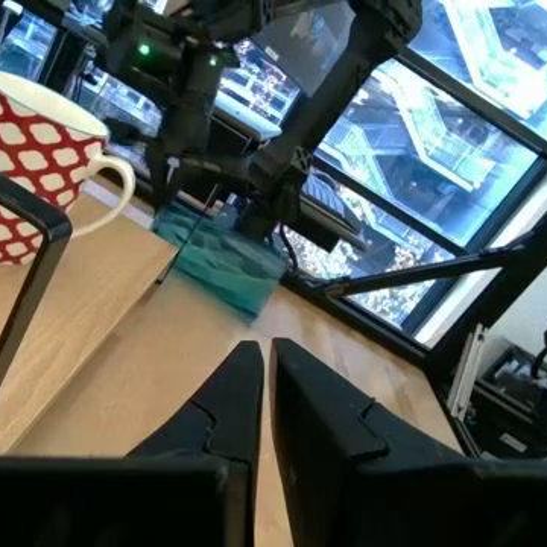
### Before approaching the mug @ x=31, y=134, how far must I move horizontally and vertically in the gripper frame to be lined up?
Left 0.114m, up 0.038m

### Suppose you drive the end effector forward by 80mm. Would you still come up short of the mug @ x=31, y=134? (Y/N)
Y

